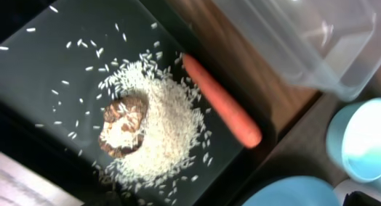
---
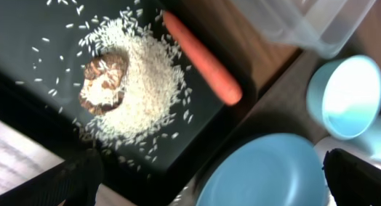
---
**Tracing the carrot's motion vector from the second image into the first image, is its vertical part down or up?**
down

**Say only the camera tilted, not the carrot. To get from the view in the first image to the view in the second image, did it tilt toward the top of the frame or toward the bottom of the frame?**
toward the bottom of the frame

